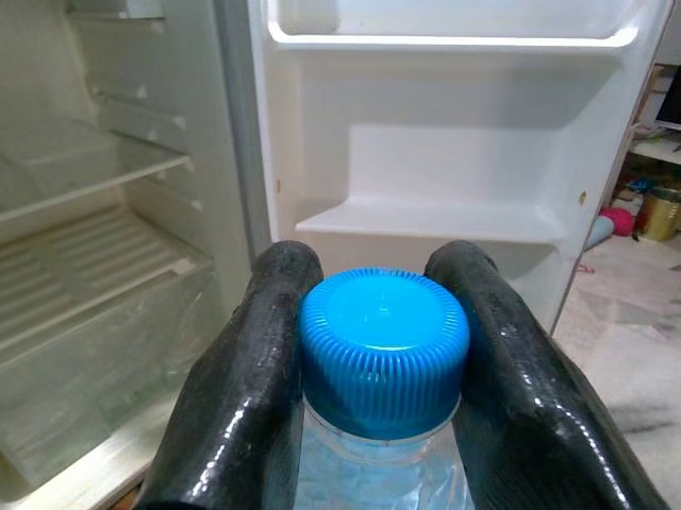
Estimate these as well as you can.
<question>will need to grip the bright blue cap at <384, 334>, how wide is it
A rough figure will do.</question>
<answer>3 cm, roughly.</answer>
